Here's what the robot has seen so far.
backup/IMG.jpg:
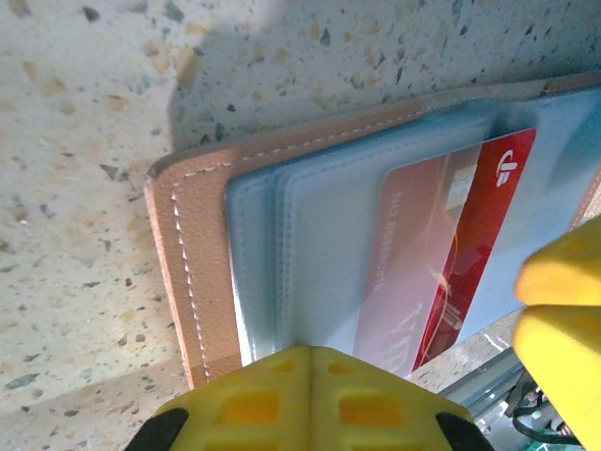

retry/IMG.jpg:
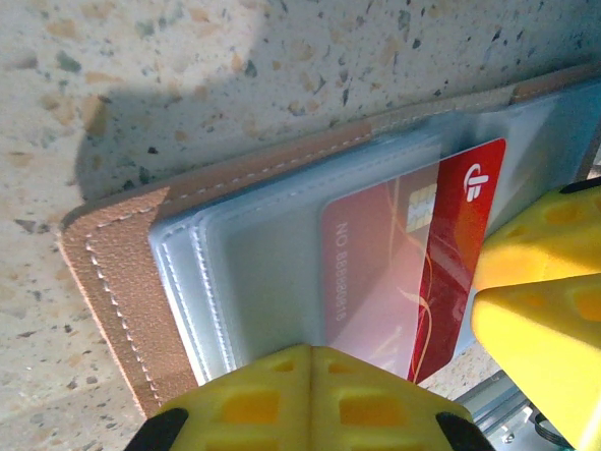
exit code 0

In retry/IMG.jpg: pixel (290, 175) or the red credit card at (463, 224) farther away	the red credit card at (463, 224)
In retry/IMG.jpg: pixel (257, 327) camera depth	8 centimetres
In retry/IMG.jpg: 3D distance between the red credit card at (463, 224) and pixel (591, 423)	5 centimetres
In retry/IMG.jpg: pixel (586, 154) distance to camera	13 centimetres
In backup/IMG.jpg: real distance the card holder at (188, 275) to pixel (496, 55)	9 centimetres
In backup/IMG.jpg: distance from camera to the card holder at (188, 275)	7 centimetres
